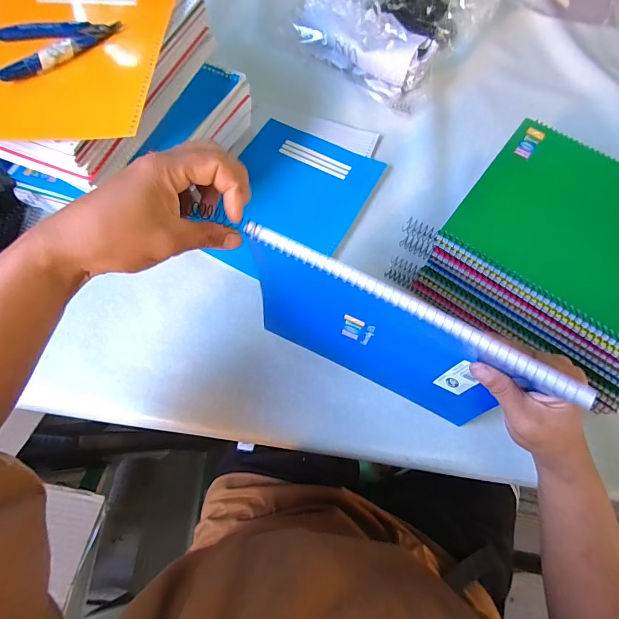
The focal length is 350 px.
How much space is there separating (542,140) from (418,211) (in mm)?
156

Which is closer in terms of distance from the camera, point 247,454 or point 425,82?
point 247,454

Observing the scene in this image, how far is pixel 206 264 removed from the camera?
462mm

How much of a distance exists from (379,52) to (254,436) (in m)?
0.574

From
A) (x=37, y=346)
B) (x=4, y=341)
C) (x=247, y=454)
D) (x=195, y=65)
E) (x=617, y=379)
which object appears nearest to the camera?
(x=4, y=341)

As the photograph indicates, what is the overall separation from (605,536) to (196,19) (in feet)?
2.087

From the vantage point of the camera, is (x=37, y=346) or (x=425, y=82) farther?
(x=425, y=82)

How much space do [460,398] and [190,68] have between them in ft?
1.624

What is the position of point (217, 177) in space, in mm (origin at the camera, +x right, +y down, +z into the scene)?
(-61, -87, 230)

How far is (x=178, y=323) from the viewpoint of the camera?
435mm

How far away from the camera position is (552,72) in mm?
592

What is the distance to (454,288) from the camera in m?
0.399

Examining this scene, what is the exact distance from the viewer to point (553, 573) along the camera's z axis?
292 millimetres

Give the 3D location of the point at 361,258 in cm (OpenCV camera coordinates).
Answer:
(6.9, -6.8, 46.6)

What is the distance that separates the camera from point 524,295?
0.347 m

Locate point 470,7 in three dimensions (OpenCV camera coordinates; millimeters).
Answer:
(271, -509, 586)

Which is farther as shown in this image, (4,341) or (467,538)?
(467,538)

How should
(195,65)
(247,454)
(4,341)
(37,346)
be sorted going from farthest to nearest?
(247,454) → (195,65) → (37,346) → (4,341)

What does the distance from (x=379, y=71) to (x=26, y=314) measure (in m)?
0.572

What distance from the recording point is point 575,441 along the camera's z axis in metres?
0.268

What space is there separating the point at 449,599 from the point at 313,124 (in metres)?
0.599

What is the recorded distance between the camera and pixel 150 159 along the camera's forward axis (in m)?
0.213

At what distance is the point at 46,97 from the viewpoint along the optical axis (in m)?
0.341
